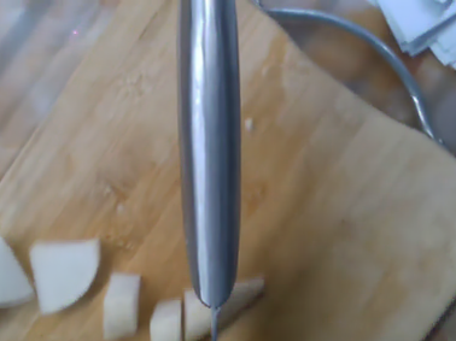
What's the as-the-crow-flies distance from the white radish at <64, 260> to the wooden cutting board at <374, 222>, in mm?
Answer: 167
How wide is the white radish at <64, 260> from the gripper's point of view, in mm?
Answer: 32
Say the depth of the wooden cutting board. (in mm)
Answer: 296
